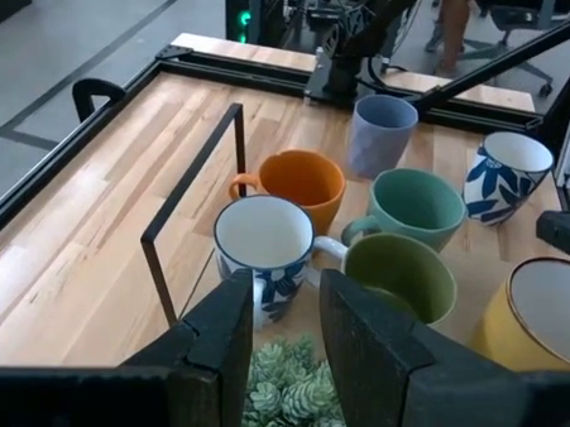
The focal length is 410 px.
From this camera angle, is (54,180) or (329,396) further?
(54,180)

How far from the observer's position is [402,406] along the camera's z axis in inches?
2.48

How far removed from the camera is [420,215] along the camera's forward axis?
1.463 ft

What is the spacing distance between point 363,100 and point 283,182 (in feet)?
0.76

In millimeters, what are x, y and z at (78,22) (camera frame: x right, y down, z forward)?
(-1605, -1492, 3065)

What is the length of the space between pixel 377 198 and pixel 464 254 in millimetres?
189

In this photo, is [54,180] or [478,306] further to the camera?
[54,180]

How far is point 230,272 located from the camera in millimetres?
334

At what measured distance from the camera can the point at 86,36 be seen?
2.90 meters

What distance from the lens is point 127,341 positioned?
0.42 metres

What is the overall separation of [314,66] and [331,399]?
0.74 m

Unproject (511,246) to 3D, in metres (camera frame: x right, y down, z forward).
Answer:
(0.299, 0.045, 0.564)

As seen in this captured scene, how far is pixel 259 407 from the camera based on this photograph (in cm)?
26.4

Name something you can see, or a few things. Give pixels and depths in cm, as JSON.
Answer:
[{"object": "blue-grey mug", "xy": [383, 130], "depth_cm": 56.2}]

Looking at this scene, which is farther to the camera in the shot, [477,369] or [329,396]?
[329,396]

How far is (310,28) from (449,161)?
240.0cm

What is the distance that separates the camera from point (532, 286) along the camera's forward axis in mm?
321

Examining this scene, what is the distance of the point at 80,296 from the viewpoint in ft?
1.49
